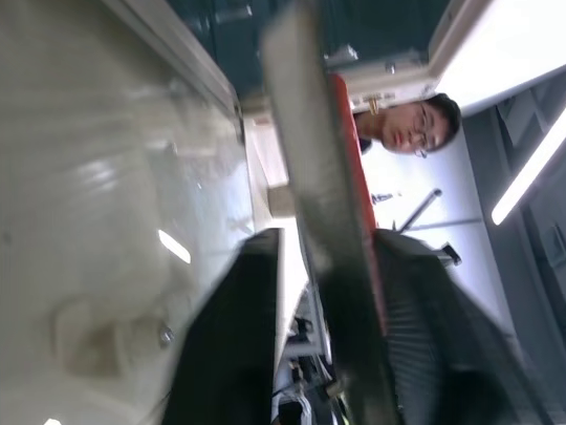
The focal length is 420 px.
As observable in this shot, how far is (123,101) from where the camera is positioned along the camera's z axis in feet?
0.56

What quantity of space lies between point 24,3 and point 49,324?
0.10 metres

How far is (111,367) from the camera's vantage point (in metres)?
0.15

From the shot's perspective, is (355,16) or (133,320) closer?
(133,320)

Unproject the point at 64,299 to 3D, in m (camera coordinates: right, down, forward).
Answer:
(-0.070, 0.028, 0.133)

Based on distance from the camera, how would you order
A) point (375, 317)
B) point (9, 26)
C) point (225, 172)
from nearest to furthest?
1. point (375, 317)
2. point (9, 26)
3. point (225, 172)

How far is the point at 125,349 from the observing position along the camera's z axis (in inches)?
6.32

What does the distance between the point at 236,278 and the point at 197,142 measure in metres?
0.18

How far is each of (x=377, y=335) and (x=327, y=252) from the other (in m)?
0.02

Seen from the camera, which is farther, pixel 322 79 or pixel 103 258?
pixel 103 258

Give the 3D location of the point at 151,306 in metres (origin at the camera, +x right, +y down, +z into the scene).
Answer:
(-0.057, 0.041, 0.179)

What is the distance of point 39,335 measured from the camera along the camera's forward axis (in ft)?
0.40

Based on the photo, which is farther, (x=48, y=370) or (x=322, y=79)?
(x=48, y=370)

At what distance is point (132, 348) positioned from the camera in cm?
16.5

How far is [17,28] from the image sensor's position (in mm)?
122

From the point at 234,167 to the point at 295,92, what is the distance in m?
0.21

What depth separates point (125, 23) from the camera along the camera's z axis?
0.17 meters

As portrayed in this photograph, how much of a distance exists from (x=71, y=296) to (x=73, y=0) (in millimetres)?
103

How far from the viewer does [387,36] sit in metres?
0.30

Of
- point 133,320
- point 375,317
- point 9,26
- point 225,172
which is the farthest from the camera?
point 225,172

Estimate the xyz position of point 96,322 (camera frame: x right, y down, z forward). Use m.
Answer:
(-0.066, 0.039, 0.147)

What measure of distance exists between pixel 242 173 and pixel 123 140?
0.15 m

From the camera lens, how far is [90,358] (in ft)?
0.47
